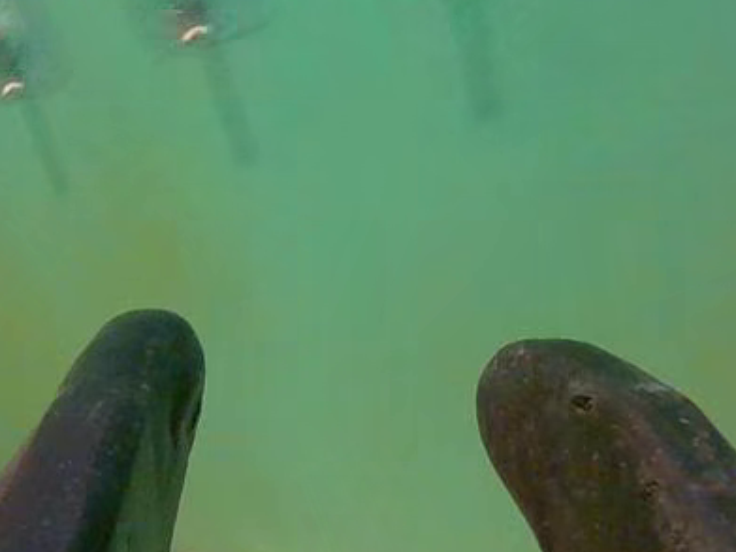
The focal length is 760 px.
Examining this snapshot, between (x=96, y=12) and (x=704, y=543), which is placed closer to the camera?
(x=704, y=543)

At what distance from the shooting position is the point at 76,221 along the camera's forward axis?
34.7 cm

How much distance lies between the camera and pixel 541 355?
0.093m

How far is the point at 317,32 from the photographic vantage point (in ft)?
0.866

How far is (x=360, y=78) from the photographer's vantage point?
266 mm

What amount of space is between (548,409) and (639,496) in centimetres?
1.8

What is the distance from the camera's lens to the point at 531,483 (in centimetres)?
8.9

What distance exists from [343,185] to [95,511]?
23.6 cm

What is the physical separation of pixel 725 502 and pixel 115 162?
0.981 feet

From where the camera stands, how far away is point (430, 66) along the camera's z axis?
25.6 cm

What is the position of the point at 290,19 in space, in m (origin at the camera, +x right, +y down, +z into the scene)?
(-0.027, -0.088, 0.265)

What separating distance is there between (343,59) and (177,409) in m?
0.202

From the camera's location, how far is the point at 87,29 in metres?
0.294

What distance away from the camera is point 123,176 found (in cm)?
32.4

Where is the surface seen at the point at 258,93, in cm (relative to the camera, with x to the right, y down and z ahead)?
(-4.1, -6.8, 28.3)

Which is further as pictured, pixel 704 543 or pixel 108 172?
pixel 108 172

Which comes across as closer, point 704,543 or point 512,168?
point 704,543

